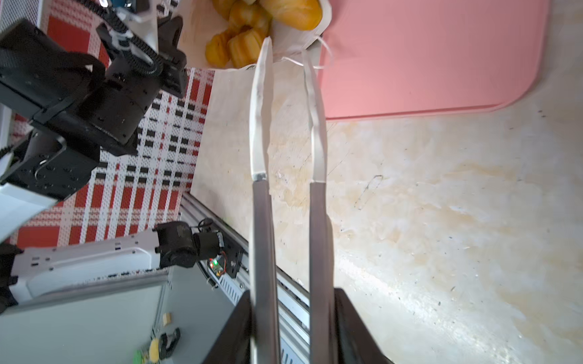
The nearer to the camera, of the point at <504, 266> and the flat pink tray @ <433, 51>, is the point at <504, 266>.
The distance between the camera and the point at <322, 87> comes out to 38.8 centimeters.
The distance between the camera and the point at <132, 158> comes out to 67.3 centimeters.
